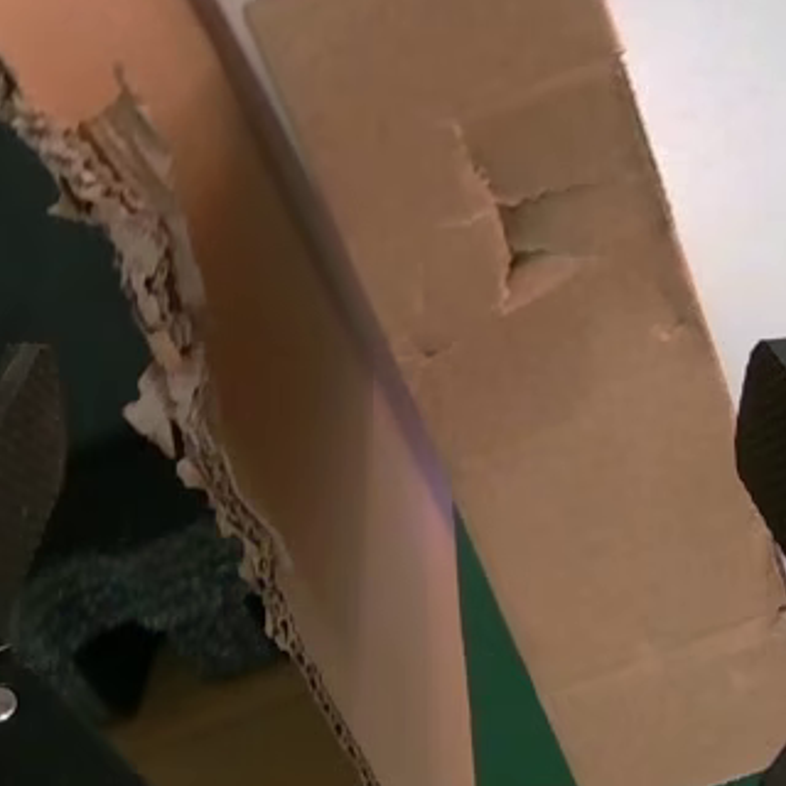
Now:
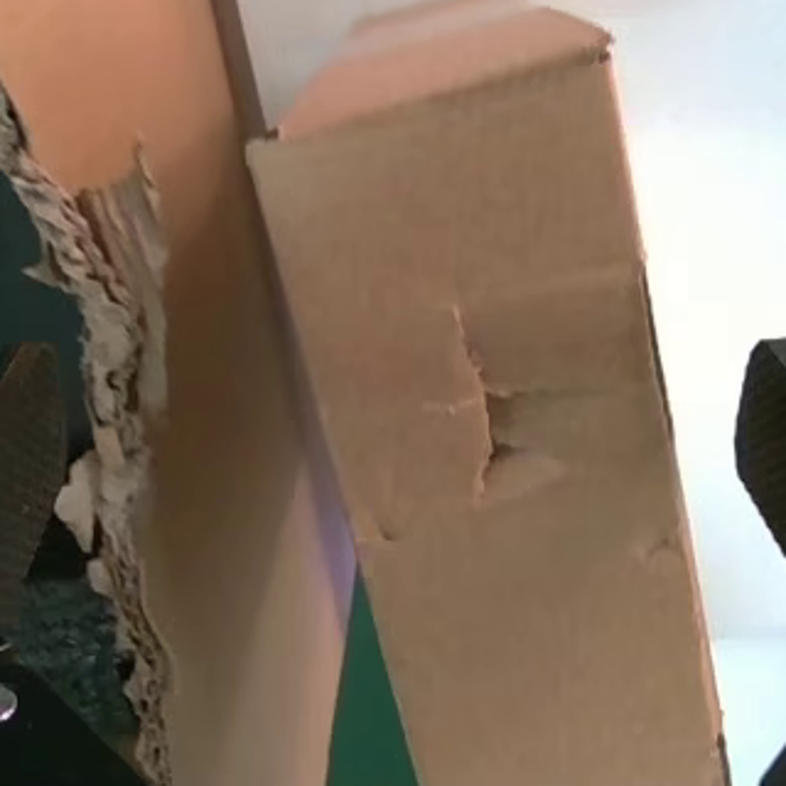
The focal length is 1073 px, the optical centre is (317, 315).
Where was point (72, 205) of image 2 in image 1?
[73, 133]
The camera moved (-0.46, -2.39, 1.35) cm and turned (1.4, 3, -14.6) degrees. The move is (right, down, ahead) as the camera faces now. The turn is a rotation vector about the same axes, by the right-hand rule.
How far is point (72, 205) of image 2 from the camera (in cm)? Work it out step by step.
In image 1: (73, 133)
Lens distortion: small
With the camera's turn undone = (73, 133) rotated by (-1.4, -3, 14.6) degrees = (66, 94)
Shift in y = 94 - 205 = -111 px
Pixels from centre = 94 - 315 = -221 px
Depth = (focal length * move down - pixels from centre * move ahead) / shift = (1073 * (-2.39) - (-221) * 1.35) / (-111) = (-2564.47 - (-298.35)) / (-111) = -2266.12 / (-111) = 20.4 cm
